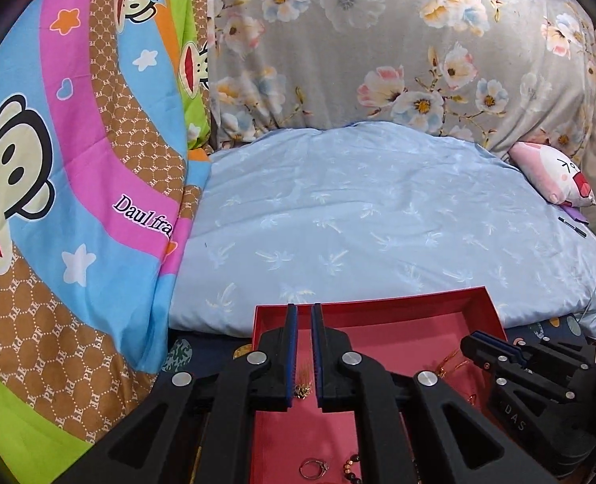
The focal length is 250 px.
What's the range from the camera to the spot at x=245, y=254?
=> 335 millimetres.
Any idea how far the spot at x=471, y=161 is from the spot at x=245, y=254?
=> 861 millimetres.
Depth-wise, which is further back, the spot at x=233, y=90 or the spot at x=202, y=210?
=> The spot at x=233, y=90.
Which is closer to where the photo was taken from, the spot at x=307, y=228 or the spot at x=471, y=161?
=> The spot at x=307, y=228.
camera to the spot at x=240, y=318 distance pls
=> 256 millimetres.
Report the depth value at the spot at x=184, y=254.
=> 339 millimetres.
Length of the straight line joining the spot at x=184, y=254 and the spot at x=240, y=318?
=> 150 millimetres.
